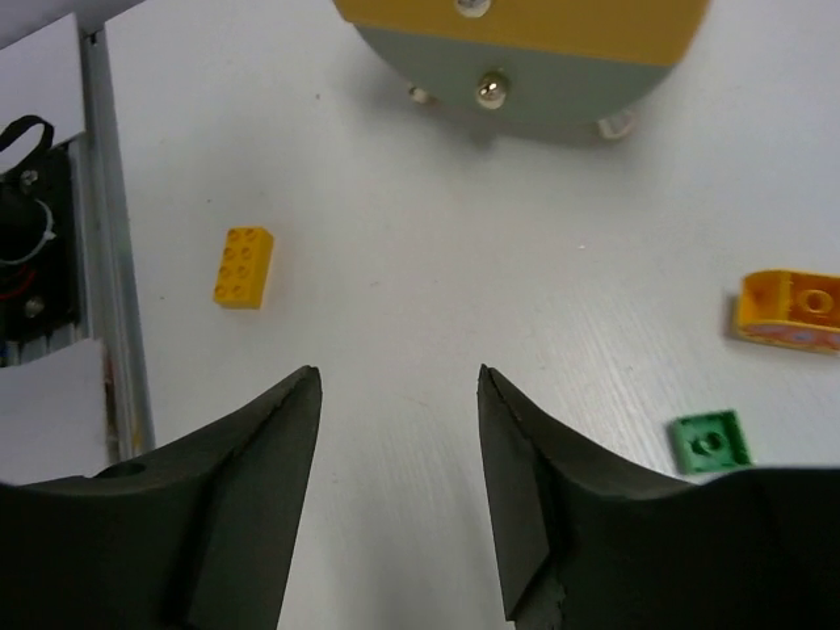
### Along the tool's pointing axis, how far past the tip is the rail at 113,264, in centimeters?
~25.1 centimeters

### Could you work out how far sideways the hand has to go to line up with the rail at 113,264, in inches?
Left 10.8 inches

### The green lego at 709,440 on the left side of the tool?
Nope

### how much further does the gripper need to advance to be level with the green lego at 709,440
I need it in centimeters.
~5.1 centimeters

